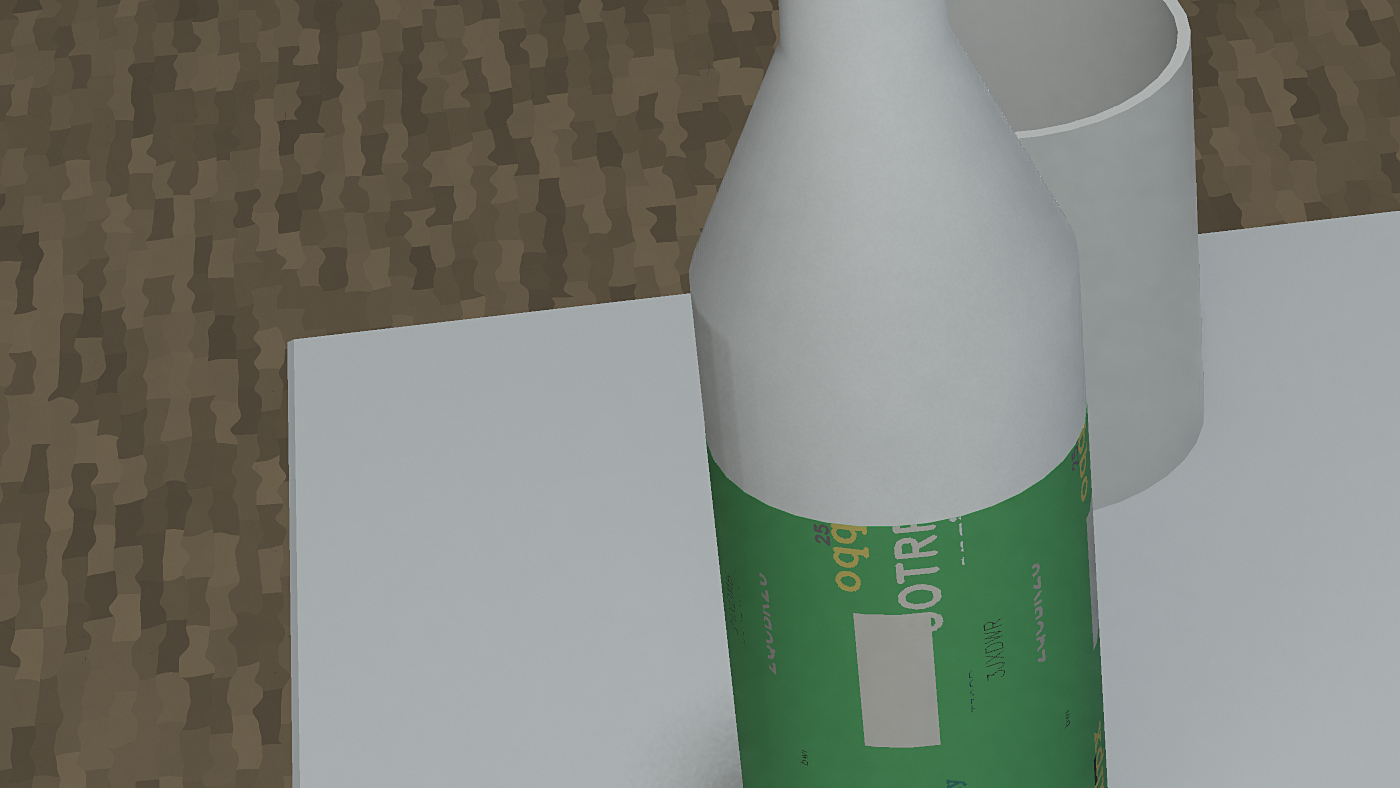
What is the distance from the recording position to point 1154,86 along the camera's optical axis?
114.7cm

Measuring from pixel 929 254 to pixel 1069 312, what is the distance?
0.04 metres

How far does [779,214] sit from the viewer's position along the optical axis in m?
0.93

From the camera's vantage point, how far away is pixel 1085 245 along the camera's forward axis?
1.15m

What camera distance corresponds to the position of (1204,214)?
3.00 m

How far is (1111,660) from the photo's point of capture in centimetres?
114.7

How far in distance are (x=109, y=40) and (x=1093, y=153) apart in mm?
2222

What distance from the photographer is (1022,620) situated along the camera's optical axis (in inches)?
38.02

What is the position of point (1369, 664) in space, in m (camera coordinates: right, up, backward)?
(0.155, -0.063, -1.137)

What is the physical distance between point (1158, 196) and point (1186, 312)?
0.04 meters

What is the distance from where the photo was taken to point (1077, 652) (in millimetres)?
985

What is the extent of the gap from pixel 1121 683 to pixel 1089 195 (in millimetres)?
114

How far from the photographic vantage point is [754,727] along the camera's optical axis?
1.00 meters

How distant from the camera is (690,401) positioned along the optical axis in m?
1.25

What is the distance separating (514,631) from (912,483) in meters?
0.26

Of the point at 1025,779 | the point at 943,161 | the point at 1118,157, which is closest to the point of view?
the point at 943,161

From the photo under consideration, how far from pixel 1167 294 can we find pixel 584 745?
179mm

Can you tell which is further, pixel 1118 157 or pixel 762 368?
pixel 1118 157

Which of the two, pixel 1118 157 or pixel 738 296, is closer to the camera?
pixel 738 296

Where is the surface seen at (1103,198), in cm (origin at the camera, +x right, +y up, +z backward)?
(9.4, 4.6, -114.9)

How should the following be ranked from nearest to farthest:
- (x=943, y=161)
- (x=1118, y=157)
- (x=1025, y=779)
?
(x=943, y=161)
(x=1025, y=779)
(x=1118, y=157)

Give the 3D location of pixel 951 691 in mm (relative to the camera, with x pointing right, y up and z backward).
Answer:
(50, -59, -968)
